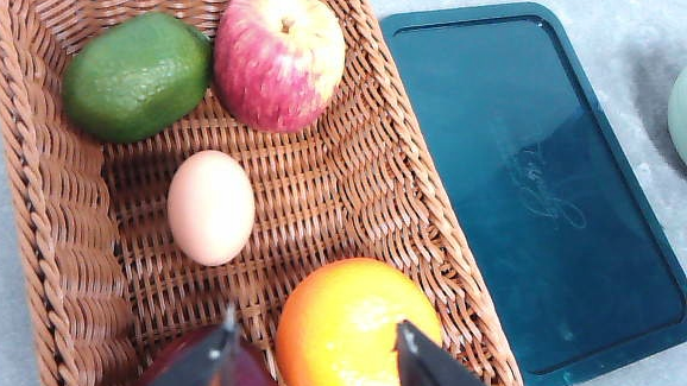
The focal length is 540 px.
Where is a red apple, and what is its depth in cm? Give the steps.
Pixel: (278, 43)
Endpoints: (214, 58), (344, 58)
Apparent size = 344 - 214 = 130 px
Physical size ≈ 6.8 cm
Depth = focal length · physical size / apparent size = 540 · 6.8 / 130 = 28.2 cm
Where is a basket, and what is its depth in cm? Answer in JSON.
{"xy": [347, 185], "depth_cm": 32.1}
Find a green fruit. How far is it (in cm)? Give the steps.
Pixel: (142, 75)
Endpoints: (73, 120), (203, 34)
Apparent size = √((203 - 73)² + (120 - 34)²) = 156 px
Physical size ≈ 8.0 cm
Depth = focal length · physical size / apparent size = 540 · 8.0 / 156 = 27.7 cm
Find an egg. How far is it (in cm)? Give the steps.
Pixel: (209, 200)
Endpoints: (210, 150), (210, 265)
Apparent size = 265 - 150 = 115 px
Physical size ≈ 5.8 cm
Depth = focal length · physical size / apparent size = 540 · 5.8 / 115 = 27.2 cm
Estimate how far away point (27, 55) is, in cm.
25.9
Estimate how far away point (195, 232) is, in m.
0.259
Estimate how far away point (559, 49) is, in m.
0.425
